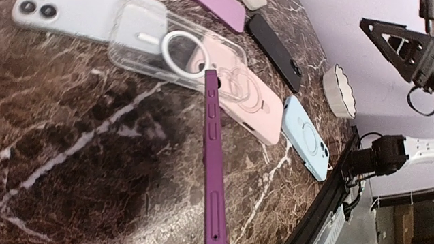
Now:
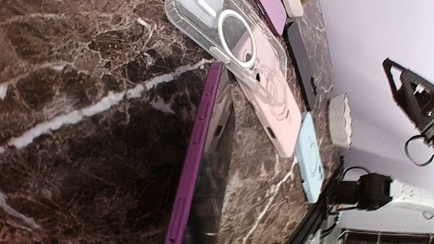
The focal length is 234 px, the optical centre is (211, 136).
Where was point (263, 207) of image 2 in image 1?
[258, 196]
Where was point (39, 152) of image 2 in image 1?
[41, 188]
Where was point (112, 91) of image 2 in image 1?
[85, 132]
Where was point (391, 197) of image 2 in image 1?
[407, 156]
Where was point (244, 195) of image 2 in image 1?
[232, 189]
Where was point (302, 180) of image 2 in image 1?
[304, 161]
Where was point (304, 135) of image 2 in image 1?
[292, 119]
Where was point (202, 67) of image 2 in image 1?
[159, 90]
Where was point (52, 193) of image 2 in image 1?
[56, 215]
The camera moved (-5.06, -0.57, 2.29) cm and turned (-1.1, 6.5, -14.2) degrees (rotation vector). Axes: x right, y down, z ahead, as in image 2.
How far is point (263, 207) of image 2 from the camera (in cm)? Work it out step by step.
Same point in image 1: (258, 196)
Lens distortion: small
With the camera's turn undone = (258, 196) rotated by (1.1, -6.5, 14.2) degrees = (216, 197)
Disparity in x = 216 - 263 = -47 px
Pixels from centre = 216 - 211 = 5 px
Depth = (focal length * move right - pixels from centre * move ahead) / disparity = (234 * (-5.06) - 5 * 2.29) / (-47) = (-1184.04 - 11.45) / (-47) = -1195.49 / (-47) = 25.4 cm
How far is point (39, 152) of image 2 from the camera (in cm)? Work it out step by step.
Same point in image 1: (41, 188)
Lens distortion: too large to triangulate
Depth by eye ≈ 8.7 cm
